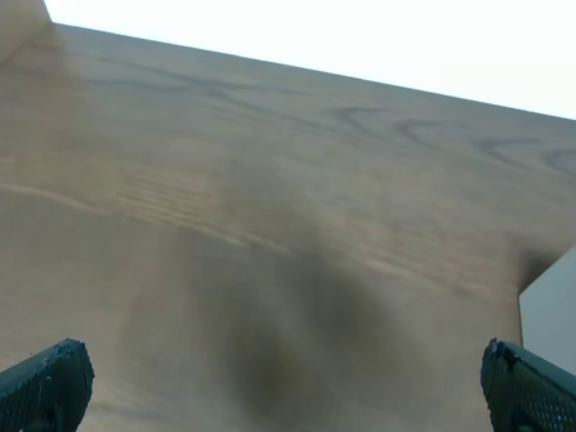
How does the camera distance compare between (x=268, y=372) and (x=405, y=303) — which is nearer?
(x=268, y=372)

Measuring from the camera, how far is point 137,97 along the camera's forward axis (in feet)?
1.95

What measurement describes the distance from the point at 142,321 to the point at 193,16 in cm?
47.2

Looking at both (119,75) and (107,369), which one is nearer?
(107,369)

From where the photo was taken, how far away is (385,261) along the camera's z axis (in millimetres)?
453

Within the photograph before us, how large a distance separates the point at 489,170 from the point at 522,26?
0.19 meters

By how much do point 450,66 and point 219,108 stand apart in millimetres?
337

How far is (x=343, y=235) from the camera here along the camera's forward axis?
18.54 inches

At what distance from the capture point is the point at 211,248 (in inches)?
17.65

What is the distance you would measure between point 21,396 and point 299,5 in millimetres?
611

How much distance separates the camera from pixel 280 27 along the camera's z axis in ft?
2.02

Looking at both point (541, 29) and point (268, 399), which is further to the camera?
point (541, 29)

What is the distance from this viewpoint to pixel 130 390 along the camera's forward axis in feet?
1.17

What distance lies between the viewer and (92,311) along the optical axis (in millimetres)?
396

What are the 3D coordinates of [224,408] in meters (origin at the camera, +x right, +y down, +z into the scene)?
(-0.054, 0.163, 0.353)

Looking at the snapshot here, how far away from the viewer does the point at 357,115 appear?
1.970ft

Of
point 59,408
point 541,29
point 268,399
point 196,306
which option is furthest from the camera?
point 541,29

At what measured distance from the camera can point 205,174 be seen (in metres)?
0.51

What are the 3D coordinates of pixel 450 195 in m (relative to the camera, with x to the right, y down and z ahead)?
(0.200, -0.025, 0.518)

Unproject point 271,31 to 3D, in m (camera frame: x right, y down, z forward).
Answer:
(-0.025, -0.277, 0.626)

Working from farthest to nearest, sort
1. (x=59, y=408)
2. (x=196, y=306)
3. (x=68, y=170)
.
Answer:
(x=68, y=170)
(x=196, y=306)
(x=59, y=408)

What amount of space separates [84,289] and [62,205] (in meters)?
0.12

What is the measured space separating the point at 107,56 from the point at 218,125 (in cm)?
24.4
